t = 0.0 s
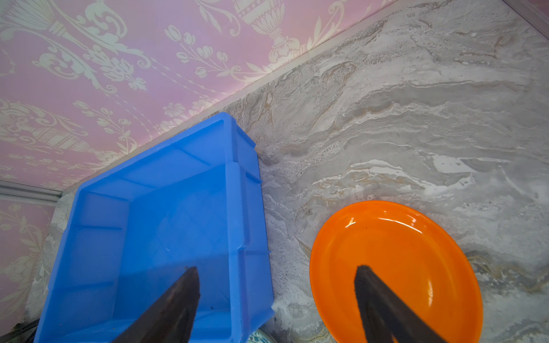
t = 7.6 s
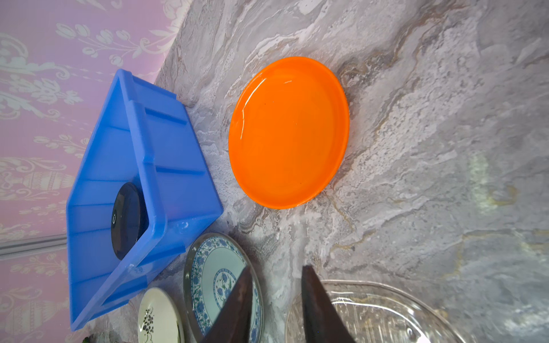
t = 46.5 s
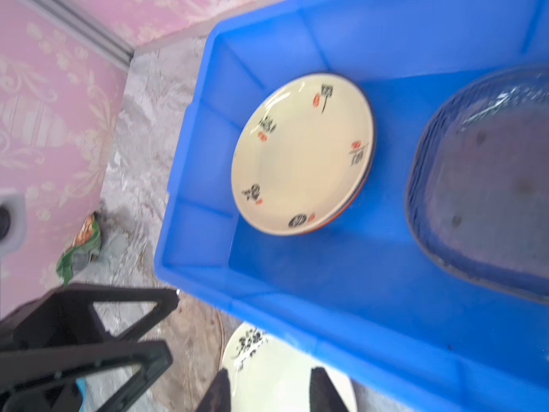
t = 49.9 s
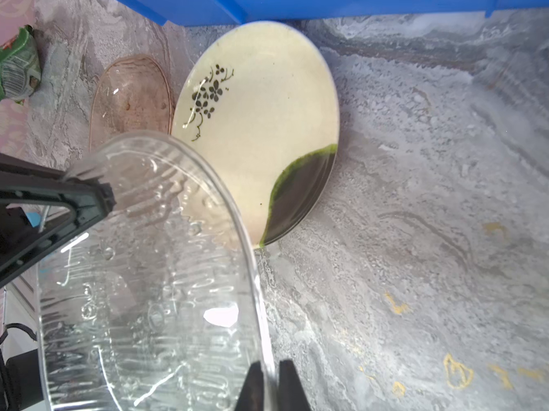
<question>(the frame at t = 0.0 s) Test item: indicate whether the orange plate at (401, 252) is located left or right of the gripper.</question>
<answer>Right.</answer>
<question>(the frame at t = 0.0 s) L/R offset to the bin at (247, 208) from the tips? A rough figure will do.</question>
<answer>3 centimetres to the left.</answer>
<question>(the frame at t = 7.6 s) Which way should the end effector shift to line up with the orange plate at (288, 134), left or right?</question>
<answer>Right.</answer>
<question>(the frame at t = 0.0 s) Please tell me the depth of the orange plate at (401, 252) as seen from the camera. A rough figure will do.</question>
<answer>21 centimetres.</answer>
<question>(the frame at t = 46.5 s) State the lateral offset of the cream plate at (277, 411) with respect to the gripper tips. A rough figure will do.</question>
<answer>1 centimetre to the right.</answer>
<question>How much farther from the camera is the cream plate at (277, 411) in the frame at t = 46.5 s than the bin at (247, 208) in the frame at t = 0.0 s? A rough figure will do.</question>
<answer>6 centimetres.</answer>
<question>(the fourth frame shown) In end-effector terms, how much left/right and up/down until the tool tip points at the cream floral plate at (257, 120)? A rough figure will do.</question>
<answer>1 centimetre to the left, 6 centimetres up.</answer>
